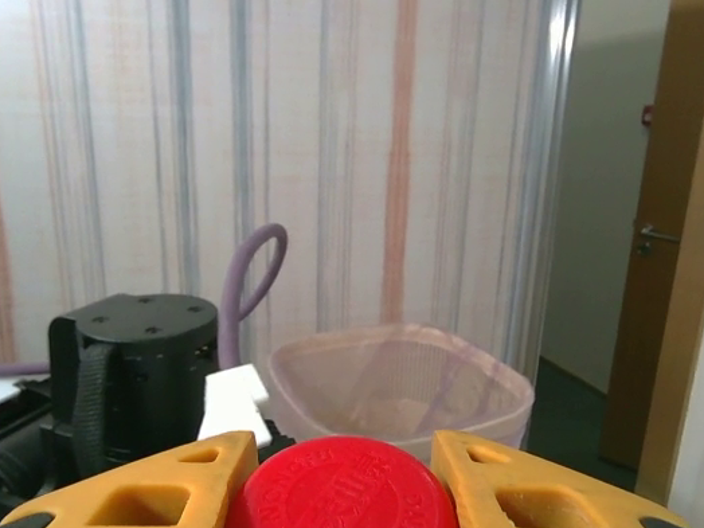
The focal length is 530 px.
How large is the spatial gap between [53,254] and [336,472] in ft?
2.182

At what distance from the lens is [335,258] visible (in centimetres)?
76.7

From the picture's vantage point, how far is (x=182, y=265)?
2.266 feet

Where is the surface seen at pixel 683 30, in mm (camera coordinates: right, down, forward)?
(1114, -787, 1789)

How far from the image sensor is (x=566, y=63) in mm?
793

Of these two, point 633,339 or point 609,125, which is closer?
point 633,339

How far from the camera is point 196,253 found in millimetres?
694

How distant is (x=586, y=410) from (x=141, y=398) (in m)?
2.819

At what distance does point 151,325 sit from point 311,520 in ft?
0.534

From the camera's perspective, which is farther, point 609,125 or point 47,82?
point 609,125

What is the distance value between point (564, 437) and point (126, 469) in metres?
2.647

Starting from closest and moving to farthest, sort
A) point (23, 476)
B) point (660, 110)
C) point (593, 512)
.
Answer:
point (593, 512), point (23, 476), point (660, 110)

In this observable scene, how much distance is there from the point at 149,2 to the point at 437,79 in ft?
1.281

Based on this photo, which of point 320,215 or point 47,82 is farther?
point 320,215

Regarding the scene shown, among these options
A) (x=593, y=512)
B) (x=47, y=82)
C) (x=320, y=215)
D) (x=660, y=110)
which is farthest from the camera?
(x=660, y=110)

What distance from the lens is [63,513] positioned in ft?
0.206

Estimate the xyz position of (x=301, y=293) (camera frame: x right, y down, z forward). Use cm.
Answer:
(-7.3, 4.2, 76.1)

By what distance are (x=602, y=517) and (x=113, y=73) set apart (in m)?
0.676

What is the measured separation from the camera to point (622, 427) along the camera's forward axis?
2.134 m

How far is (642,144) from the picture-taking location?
2.399 m

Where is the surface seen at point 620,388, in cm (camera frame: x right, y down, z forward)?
(107.7, 50.3, 213.5)

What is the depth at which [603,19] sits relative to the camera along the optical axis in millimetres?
2561

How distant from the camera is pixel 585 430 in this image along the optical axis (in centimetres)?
245.7
